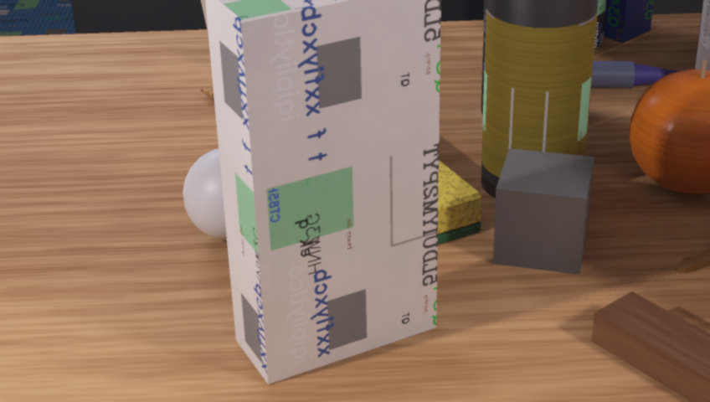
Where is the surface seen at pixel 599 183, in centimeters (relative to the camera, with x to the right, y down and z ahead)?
(14.4, -1.0, 70.0)

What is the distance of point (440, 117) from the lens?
780mm

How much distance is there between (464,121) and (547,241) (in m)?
0.18

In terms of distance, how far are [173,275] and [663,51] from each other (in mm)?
425

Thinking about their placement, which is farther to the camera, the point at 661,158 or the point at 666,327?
the point at 661,158

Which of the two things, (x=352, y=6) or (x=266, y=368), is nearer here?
(x=352, y=6)

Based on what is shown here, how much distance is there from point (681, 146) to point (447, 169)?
12.8cm

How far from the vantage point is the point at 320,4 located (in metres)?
0.47

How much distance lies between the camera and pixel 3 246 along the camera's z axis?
65.5 centimetres

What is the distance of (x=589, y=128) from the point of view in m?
0.76

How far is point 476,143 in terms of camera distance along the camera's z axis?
747 millimetres

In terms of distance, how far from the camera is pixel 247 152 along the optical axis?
1.603ft

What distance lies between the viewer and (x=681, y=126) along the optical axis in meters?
0.65

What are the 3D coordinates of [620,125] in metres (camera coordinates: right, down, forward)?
(0.170, -0.049, 0.765)

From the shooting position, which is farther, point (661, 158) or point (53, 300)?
point (661, 158)

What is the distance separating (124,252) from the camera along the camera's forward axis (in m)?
0.65
